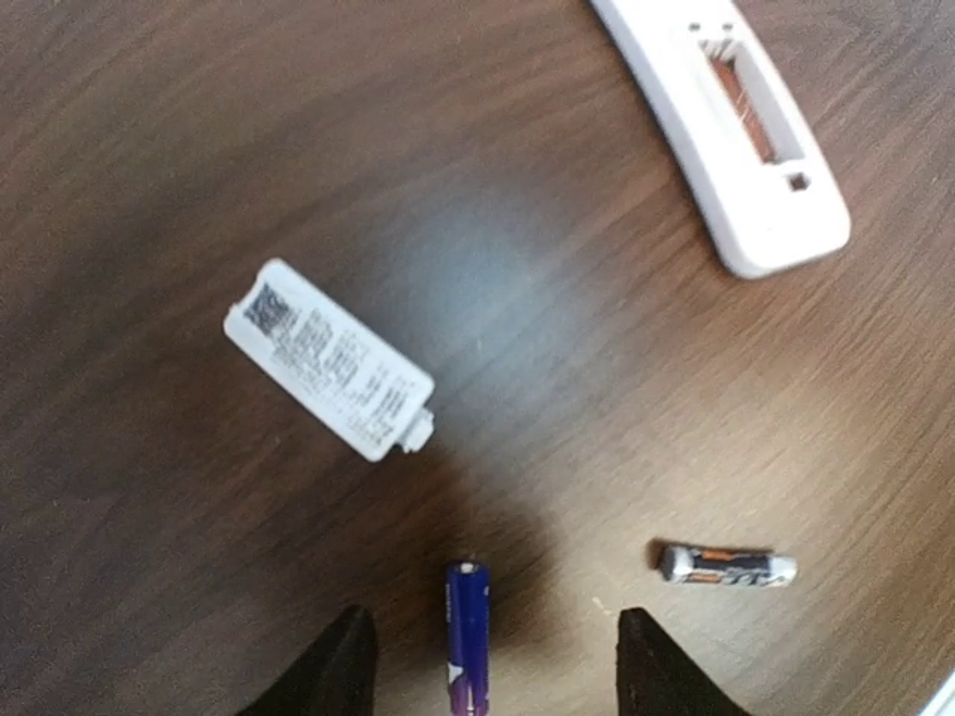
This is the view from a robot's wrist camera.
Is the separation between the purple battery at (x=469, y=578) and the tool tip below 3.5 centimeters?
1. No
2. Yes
2
